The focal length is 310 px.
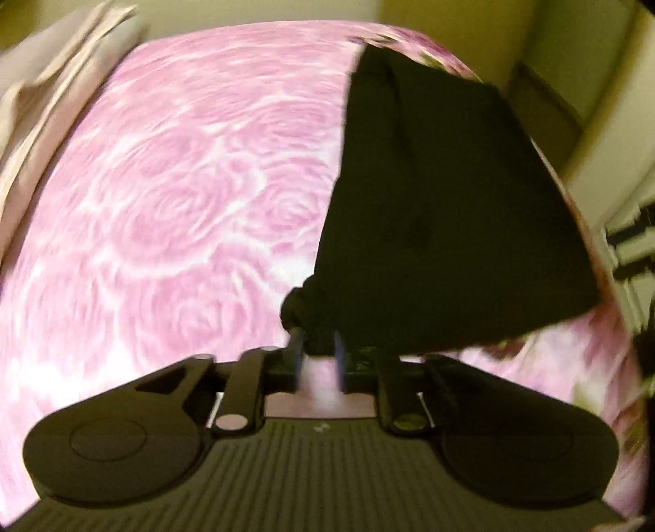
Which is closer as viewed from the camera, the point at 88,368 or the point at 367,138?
the point at 88,368

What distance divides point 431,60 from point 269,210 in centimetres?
49.3

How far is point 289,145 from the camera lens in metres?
0.324

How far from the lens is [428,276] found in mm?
219

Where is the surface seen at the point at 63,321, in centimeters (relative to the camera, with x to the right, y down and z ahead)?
(-24.4, 5.2, 20.5)

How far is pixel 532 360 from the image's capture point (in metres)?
0.212

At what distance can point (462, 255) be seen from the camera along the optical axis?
23.5 centimetres

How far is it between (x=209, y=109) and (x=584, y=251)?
0.513 metres

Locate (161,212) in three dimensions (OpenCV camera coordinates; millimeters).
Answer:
(-159, -52, 269)

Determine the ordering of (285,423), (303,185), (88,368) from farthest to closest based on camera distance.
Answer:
1. (303,185)
2. (88,368)
3. (285,423)

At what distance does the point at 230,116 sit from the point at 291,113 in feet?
0.263

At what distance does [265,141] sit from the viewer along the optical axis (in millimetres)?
325

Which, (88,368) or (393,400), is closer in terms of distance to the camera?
(393,400)

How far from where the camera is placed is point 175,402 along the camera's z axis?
0.066m

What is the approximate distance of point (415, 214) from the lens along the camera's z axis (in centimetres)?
25.3

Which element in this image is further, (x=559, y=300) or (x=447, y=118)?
(x=447, y=118)

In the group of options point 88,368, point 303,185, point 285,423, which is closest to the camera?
point 285,423

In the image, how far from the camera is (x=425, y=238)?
0.786 feet

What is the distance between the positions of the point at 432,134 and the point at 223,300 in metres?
0.302

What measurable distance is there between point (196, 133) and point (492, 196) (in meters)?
0.350

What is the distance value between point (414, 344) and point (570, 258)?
23.1cm

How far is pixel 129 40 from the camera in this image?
0.488 meters

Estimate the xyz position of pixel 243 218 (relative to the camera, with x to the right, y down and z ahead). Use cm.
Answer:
(-7.3, -4.3, 27.1)
